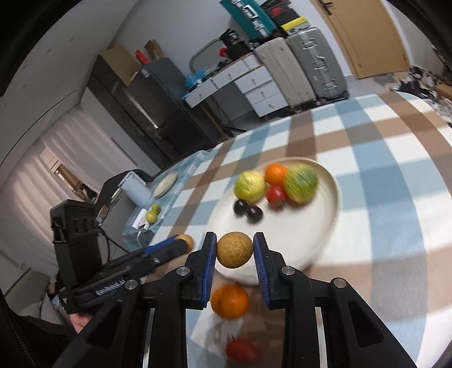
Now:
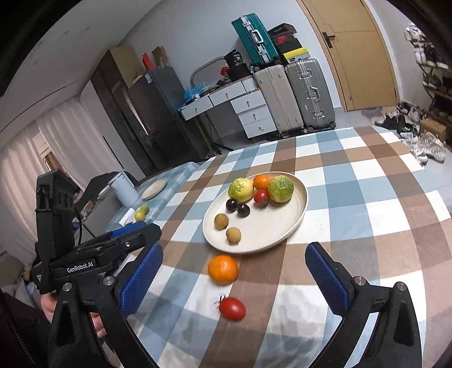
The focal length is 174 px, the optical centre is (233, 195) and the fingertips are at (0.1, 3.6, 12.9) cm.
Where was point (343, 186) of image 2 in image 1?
[380, 174]
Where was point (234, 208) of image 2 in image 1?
[243, 211]
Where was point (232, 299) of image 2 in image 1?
[241, 340]
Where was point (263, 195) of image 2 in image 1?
[278, 193]
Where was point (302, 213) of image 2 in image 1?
[333, 216]
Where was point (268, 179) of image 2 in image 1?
[283, 170]
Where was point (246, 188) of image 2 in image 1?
[255, 184]
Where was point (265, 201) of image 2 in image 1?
[281, 201]
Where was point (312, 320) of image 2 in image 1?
out of view
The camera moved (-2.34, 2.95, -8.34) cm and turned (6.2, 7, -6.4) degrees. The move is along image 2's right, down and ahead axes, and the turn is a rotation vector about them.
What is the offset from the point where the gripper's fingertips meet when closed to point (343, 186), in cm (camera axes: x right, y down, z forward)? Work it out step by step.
In image 1: (380, 174)
Lens distortion: significant, but it mostly cancels in the depth
Corrected for the turn = (380, 174) rotated by (-6.2, -7, 6.4) degrees = (347, 208)
Disparity in y = 208 - 186 = 22 px
Pixels from centre = 208 - 195 = 13 px
Depth = (focal length * move down - pixels from centre * move ahead) / disparity = (174 * 2.95 - 13 * (-8.34)) / 22 = (513.3 - (-108.42)) / 22 = 621.72 / 22 = 28.3 cm
Right of the camera: about 20.8 cm
Down from the camera: about -1.7 cm
From the fingertips = (right, down, depth) - fingertips = (20.8, -1.7, 28.3) - (0.1, 3.6, 12.9) = (20.7, -5.3, 15.4) cm
Would closing now pinch that exact spot? no
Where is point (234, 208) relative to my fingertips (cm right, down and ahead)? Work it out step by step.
In image 1: (243, 211)
Lens distortion: small
Corrected for the turn = (243, 211) rotated by (-6.2, -7, 6.4) degrees = (219, 230)
Disparity in y = 230 - 208 = 22 px
Pixels from centre = 230 - 195 = 35 px
Depth = (focal length * move down - pixels from centre * move ahead) / disparity = (174 * 2.95 - 35 * (-8.34)) / 22 = (513.3 - (-291.9)) / 22 = 805.2 / 22 = 36.6 cm
Right of the camera = (x - centre x) * depth / focal length = (234 - 233) * 36.6 / 174 = 0.2 cm
Down from the camera = (y - centre y) * depth / focal length = (208 - 195) * 36.6 / 174 = 2.7 cm
From the fingertips = (right, down, depth) - fingertips = (0.2, 2.7, 36.6) - (0.1, 3.6, 12.9) = (0.1, -0.9, 23.7) cm
Would closing now pinch that exact spot? no
